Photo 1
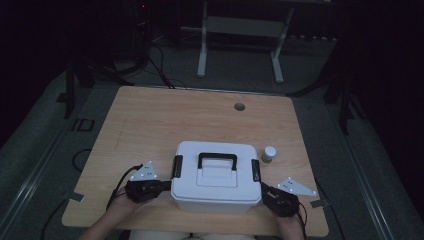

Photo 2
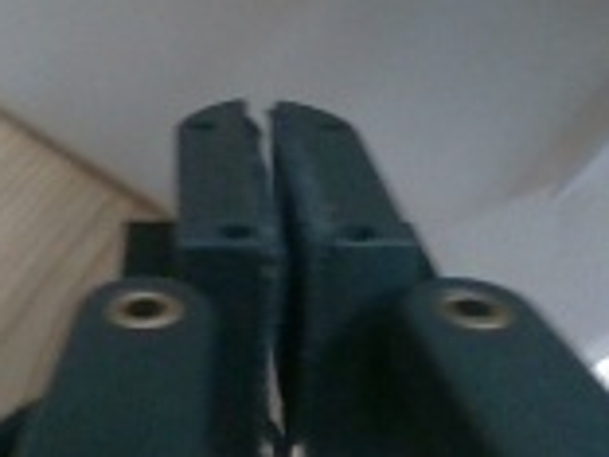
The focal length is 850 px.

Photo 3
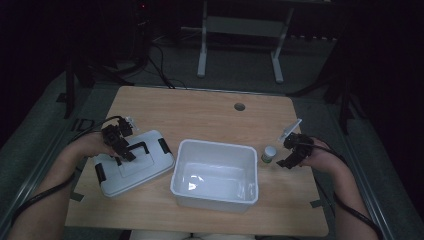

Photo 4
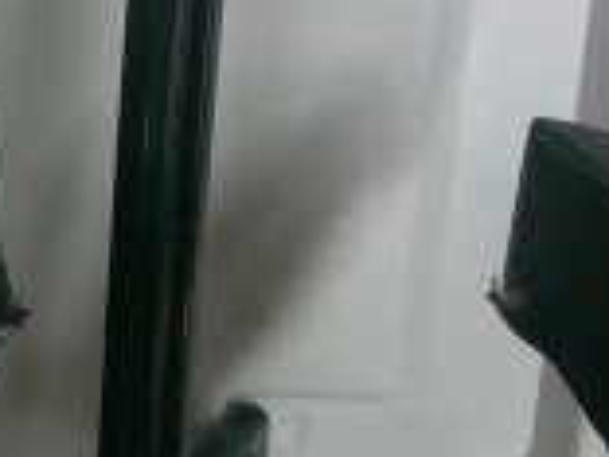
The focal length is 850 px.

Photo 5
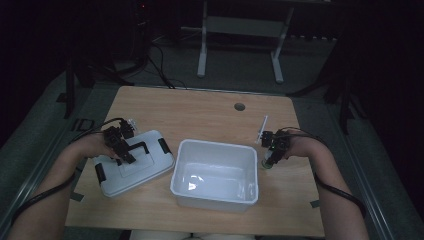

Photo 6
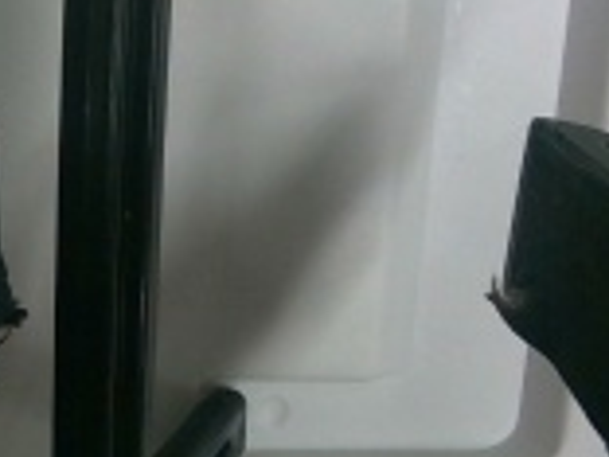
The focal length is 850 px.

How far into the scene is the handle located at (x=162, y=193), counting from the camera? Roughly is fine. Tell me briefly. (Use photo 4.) The handle located at (x=162, y=193) sits about 9 cm away.
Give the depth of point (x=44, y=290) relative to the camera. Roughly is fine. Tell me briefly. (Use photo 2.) Roughly 16 cm from the viewpoint.
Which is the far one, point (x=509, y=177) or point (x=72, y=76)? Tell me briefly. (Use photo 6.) Point (x=509, y=177) is further away.
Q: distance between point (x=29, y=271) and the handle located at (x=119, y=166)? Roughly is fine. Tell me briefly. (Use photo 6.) approx 4 cm
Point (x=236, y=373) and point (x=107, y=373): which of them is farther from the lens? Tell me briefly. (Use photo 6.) That would be point (x=236, y=373).
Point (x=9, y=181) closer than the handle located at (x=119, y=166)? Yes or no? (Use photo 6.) No.
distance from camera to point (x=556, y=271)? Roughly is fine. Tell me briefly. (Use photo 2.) That's 11 cm.
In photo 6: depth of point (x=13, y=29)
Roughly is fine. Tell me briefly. The camera is 11 cm from point (x=13, y=29).
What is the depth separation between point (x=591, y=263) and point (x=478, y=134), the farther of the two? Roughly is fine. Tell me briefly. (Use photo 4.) 5 cm.
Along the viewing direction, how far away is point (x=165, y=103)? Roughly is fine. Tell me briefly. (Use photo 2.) Its depth is about 14 cm.
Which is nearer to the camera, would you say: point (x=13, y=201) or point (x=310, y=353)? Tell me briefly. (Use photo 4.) Point (x=13, y=201) sits closer.
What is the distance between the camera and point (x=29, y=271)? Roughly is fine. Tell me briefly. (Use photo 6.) 11 cm or so.
